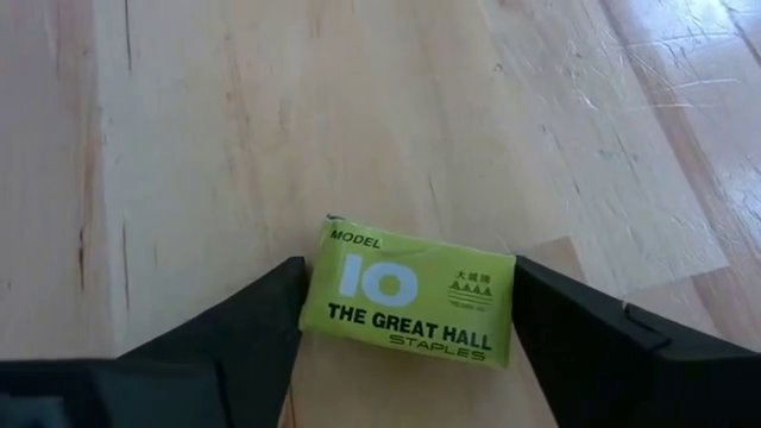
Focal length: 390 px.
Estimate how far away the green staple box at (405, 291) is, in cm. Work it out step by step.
Actual span: about 5.0 cm
Opposite edges: (314, 272), (510, 313)
Span in pixels = sqrt((510 - 314)^2 + (313 - 272)^2) = 200 px
Distance from the camera = focal length * actual span / span in pixels = 390 * 5.0 / 200 = 9.8 cm
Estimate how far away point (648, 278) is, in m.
0.112
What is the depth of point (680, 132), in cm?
12.5
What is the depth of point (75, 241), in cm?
11.2
